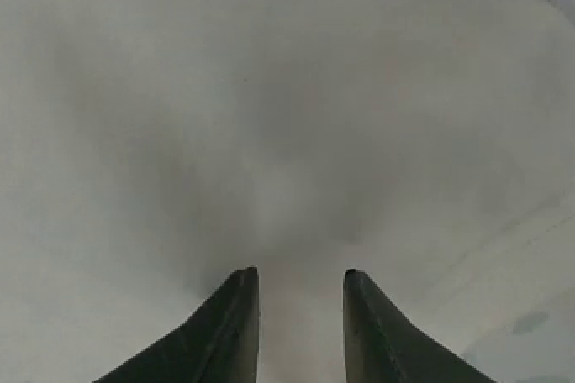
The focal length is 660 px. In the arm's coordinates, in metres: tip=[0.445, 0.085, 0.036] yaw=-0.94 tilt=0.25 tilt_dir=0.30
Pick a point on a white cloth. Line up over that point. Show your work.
White cloth: pixel (106, 49)
Going straight down, the gripper lands at: (292, 228)
Offset right in the image ≈ -0.037 m
Offset up in the image ≈ 0.049 m
Image right, in the arm's axes = (cos(yaw), sin(yaw)) = (cos(-0.94), sin(-0.94)) = (0.590, -0.808)
Image up, in the arm's axes = (-sin(yaw), cos(yaw)) = (0.808, 0.590)
Move = offset right * image right + offset up * image up = -0.037 * (0.590, -0.808) + 0.049 * (0.808, 0.590) = (0.018, 0.059) m
Target = tip + move = (0.445, 0.085) + (0.018, 0.059) = (0.463, 0.144) m
Distance to move = sqrt(0.018^2 + 0.059^2) = 0.062 m
Lined up before the move (within 0.02 m)? 0.062 >= 0.02, so no
